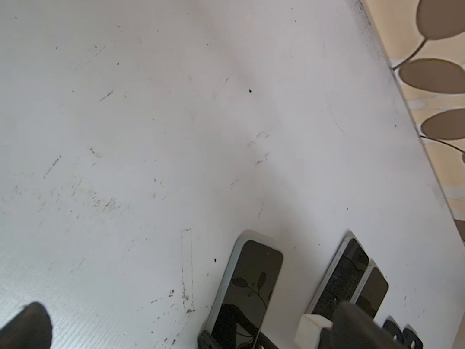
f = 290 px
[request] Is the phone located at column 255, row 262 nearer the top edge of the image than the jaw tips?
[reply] yes
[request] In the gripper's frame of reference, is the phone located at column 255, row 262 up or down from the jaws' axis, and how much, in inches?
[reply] down 6.4
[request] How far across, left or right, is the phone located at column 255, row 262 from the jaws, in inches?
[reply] right 2.9
